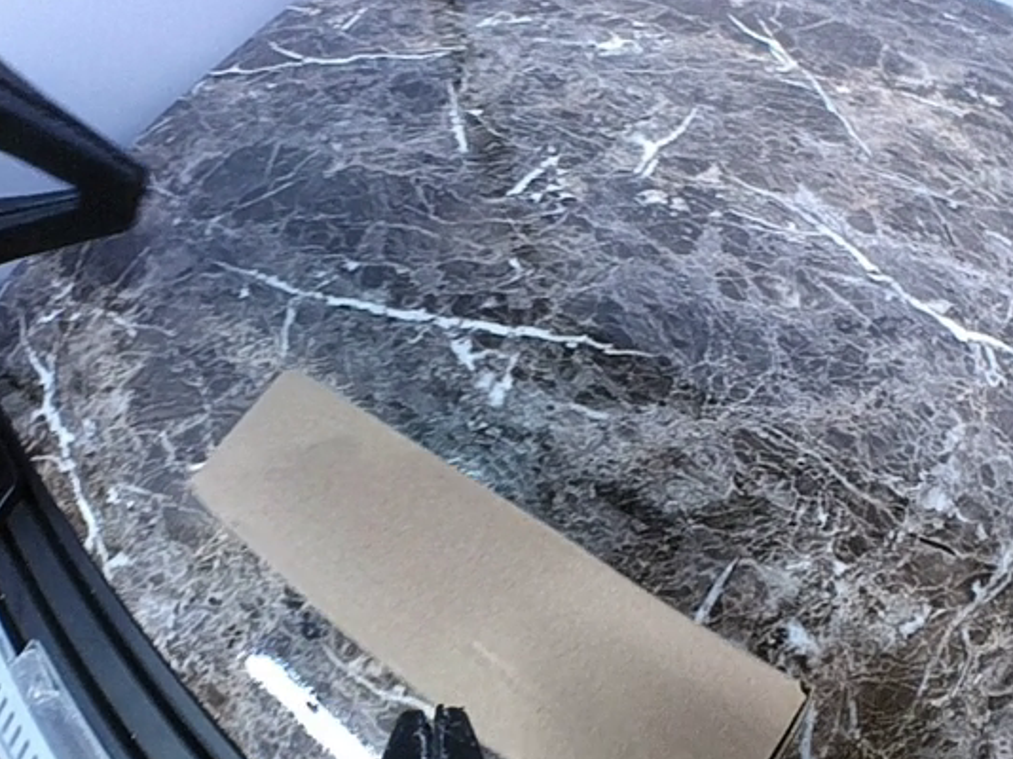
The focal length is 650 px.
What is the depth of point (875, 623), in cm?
18.9
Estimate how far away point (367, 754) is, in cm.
22.7
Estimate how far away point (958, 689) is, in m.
0.165
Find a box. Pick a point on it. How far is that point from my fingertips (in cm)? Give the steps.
Where the fingertips would meet: at (434, 736), depth: about 9.4 cm
Box: at (625, 706), depth: about 12.9 cm
Ahead = object depth - fingertip depth = 12.9 - 9.4 = 3.5 cm
Right of the fingertips: about 4.2 cm
Down from the fingertips: about 1.4 cm
Total distance = sqrt(ahead^2 + right^2 + down^2) = sqrt(3.5^2 + 4.2^2 + 1.4^2) = 5.6 cm
